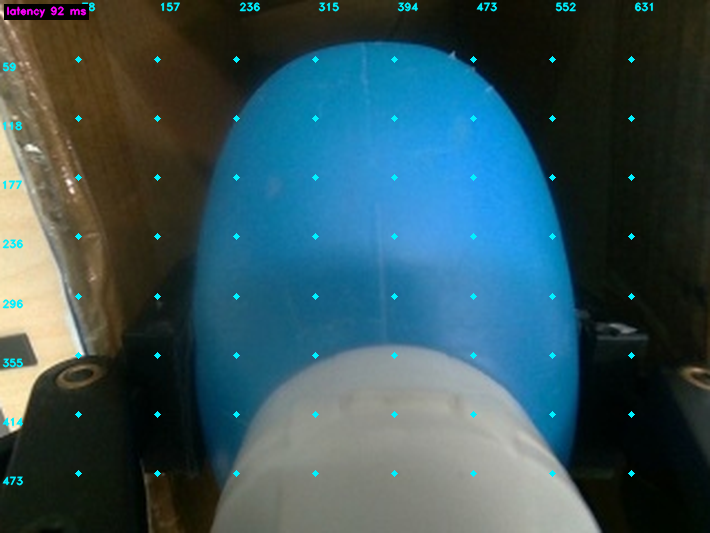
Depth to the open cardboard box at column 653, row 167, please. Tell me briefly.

Estimated at 81 mm.

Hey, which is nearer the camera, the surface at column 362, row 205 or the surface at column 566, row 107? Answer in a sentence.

That would be the surface at column 362, row 205.

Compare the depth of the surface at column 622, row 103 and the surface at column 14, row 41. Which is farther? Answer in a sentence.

The surface at column 622, row 103 lies farther out.

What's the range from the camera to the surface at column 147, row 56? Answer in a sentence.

The camera is 90 mm from the surface at column 147, row 56.

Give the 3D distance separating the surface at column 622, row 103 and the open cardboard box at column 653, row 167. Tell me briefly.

Straight line: 15 mm.

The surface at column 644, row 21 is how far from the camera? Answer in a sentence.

I'd estimate 80 mm.

